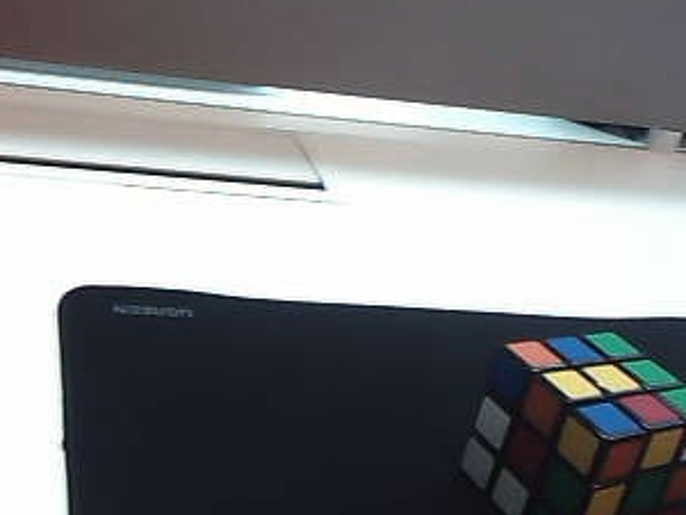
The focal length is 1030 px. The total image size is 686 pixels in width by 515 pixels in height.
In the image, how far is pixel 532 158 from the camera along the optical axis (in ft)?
2.486

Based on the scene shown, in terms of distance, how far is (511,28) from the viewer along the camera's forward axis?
749 millimetres

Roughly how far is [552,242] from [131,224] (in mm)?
253

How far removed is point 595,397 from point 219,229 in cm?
25.1

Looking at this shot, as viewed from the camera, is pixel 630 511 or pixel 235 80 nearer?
pixel 630 511

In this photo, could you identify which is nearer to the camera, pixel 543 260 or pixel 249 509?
pixel 249 509

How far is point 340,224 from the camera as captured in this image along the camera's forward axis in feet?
1.929

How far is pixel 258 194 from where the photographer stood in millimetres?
600

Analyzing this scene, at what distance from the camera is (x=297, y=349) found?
1.479ft

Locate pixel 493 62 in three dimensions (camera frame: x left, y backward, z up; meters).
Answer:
(-0.107, -0.758, 0.140)

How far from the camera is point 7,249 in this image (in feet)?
1.575

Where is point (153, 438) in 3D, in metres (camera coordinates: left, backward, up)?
(0.069, -0.373, -0.066)

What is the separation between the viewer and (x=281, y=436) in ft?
1.287

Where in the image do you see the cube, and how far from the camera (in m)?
(593, 445), 0.346 m

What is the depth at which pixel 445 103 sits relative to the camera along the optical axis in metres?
0.762

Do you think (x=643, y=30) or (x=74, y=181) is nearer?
(x=74, y=181)

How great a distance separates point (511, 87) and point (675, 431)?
0.453m

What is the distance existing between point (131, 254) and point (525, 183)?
311 mm
